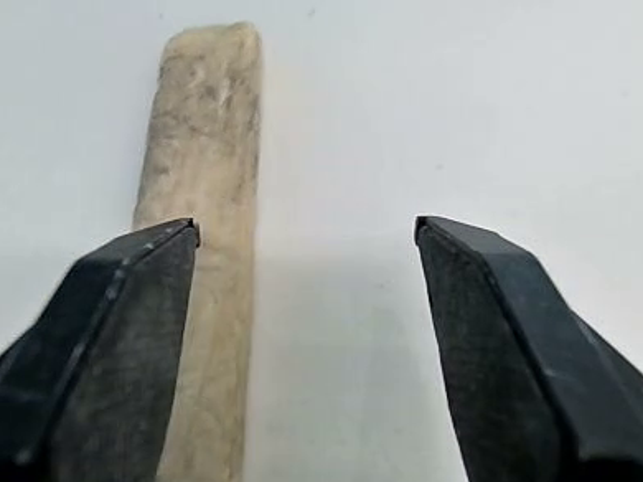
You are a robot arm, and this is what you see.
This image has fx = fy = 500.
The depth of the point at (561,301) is 6.7 centimetres.
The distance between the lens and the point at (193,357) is 10.1 centimetres.
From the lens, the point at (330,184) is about 12.3 centimetres away.
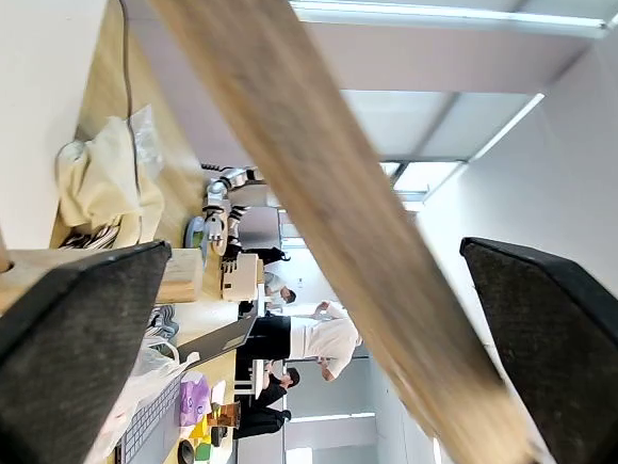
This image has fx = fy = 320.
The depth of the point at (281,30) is 7.4 centimetres.
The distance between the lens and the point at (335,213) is 8.1 centimetres.
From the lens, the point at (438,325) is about 8.2 centimetres away.
